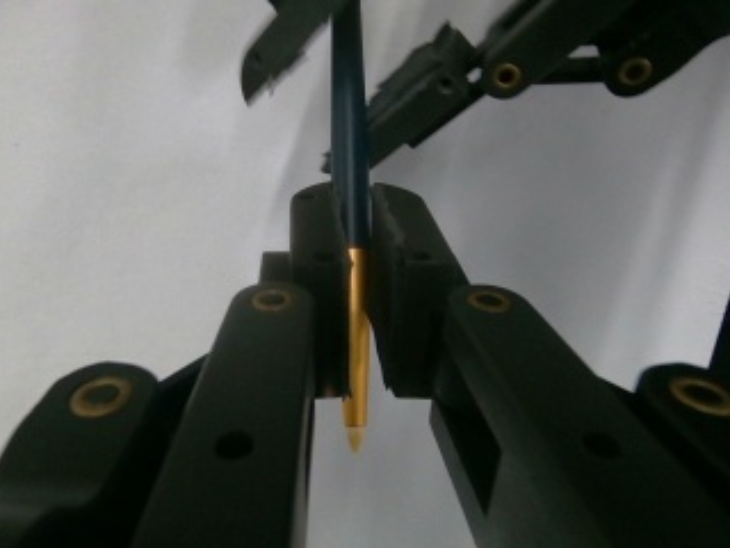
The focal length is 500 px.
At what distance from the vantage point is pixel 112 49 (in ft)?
0.502

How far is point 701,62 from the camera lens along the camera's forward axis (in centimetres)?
19.7

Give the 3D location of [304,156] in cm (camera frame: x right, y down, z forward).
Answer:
(-2.0, -3.9, 16.3)

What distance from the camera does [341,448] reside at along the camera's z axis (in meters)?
0.157

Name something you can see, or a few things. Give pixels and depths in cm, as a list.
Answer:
- slim dark blue pen [350, 113]: 9.7 cm

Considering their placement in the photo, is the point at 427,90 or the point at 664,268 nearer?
the point at 427,90

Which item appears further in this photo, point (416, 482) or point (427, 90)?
point (416, 482)

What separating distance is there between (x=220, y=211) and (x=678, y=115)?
0.171m

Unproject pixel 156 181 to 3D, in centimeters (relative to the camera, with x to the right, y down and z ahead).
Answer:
(-6.7, -2.9, 15.3)

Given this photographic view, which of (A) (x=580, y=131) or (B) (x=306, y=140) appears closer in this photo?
(B) (x=306, y=140)

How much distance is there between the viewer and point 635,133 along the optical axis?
0.619 feet

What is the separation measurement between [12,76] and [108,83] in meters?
0.029

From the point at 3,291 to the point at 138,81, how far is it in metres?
0.078

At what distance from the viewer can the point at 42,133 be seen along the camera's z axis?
147 mm

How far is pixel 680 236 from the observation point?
7.41 inches

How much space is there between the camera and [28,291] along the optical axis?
14.3 cm

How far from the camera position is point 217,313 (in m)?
0.153

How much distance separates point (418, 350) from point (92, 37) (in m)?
0.149
